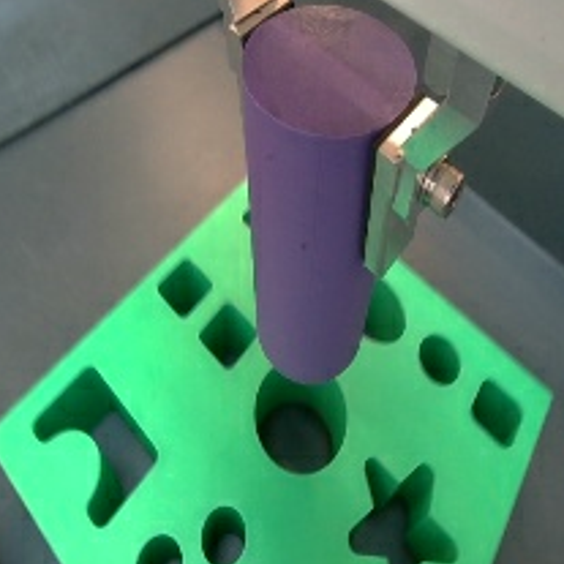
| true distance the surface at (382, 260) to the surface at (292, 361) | 55 mm |
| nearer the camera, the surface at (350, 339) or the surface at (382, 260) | the surface at (382, 260) |
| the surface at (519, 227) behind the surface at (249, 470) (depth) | 153 mm |
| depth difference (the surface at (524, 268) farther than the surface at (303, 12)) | 227 mm |
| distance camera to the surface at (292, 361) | 168 mm |
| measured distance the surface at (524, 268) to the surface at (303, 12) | 310 mm |
